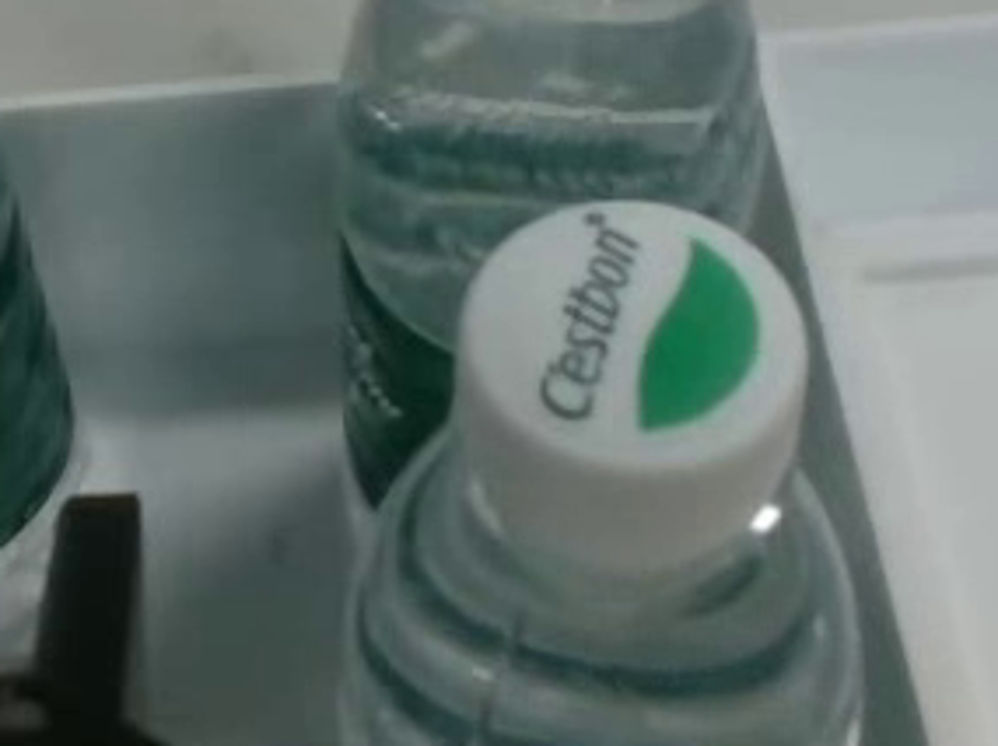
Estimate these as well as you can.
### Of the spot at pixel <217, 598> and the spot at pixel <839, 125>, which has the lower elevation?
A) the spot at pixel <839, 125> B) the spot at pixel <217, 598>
B

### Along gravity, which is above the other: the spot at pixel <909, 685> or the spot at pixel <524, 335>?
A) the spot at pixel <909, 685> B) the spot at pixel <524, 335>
B

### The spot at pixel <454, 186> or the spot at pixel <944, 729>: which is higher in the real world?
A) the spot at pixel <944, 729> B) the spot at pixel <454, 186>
B

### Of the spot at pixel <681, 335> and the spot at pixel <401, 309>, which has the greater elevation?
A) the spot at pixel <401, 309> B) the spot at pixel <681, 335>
B

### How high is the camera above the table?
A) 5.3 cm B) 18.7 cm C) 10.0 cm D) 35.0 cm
D

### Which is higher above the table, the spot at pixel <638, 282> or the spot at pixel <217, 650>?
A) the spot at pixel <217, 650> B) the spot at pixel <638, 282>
B

